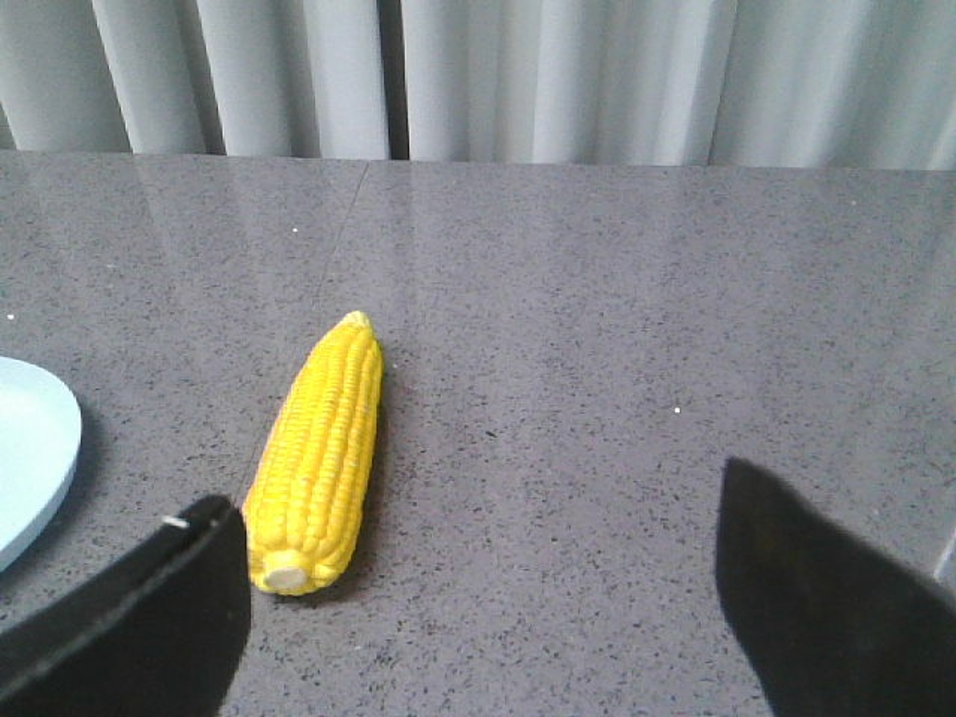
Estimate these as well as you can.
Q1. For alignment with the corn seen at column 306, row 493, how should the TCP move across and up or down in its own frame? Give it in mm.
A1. The gripper should go 72mm to the left and 92mm down.

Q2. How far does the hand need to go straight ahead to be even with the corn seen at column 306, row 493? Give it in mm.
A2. 160mm or so.

